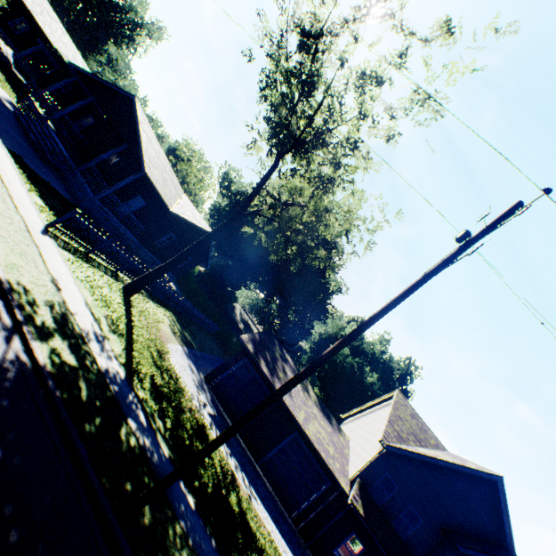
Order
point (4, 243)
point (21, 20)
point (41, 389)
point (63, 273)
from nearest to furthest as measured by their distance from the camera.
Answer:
point (41, 389) → point (4, 243) → point (63, 273) → point (21, 20)

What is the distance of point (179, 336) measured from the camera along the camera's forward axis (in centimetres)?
1975

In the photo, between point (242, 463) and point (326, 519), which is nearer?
point (242, 463)

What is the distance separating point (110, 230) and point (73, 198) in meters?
3.29

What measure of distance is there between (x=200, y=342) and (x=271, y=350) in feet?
27.9

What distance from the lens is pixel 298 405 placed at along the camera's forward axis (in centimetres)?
1832

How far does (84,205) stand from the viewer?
17.1 meters

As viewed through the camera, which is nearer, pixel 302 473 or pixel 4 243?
pixel 4 243

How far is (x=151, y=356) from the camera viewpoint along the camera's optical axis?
40.8 ft

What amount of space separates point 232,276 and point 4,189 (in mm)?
36027

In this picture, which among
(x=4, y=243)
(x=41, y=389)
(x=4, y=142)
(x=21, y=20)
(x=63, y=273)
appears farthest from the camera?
(x=21, y=20)

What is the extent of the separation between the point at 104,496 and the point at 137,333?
811cm

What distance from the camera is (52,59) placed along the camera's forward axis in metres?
30.4

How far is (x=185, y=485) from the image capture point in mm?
8111

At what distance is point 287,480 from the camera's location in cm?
1688

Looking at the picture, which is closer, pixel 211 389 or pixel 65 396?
pixel 65 396

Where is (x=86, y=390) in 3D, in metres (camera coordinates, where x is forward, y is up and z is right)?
(6.81, -2.67, -4.57)

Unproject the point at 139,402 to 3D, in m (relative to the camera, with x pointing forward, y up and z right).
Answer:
(8.73, -3.82, -4.25)

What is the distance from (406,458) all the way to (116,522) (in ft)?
57.1

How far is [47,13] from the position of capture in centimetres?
3200

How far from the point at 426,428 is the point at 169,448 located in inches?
824

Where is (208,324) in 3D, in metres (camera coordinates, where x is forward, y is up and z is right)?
(34.80, -5.64, -8.48)

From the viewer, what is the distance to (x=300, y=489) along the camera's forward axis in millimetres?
16735
